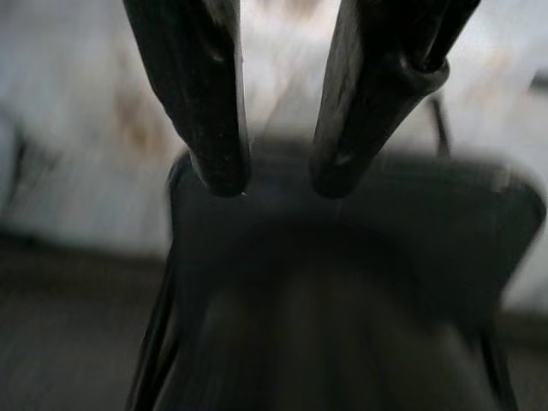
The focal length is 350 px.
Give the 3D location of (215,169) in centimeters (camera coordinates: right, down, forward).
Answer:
(-1.4, -0.7, 8.1)

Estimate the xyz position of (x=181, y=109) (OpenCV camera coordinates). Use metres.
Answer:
(-0.016, -0.017, 0.062)

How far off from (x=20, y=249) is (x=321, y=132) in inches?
40.85

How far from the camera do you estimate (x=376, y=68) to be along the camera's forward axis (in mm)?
56

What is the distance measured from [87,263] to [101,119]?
38.4 centimetres

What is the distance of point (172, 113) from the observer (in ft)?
0.209

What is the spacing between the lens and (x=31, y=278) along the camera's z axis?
3.010 feet

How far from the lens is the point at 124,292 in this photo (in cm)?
93.4

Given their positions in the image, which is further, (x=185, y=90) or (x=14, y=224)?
(x=14, y=224)

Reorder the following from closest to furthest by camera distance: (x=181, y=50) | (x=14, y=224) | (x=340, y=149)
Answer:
1. (x=181, y=50)
2. (x=340, y=149)
3. (x=14, y=224)

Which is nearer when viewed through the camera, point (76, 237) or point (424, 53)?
point (424, 53)

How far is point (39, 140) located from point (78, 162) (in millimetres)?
99

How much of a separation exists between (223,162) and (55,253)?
0.989 m

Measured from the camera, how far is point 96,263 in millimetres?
918

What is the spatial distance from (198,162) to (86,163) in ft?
2.755

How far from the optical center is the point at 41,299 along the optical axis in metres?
0.911

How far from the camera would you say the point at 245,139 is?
78mm

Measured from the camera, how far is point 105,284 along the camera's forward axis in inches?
36.54

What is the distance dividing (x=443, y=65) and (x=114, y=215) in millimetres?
891

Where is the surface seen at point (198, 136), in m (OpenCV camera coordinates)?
(-0.015, -0.013, 0.068)

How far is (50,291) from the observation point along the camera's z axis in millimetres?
918

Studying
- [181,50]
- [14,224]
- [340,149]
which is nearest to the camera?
[181,50]
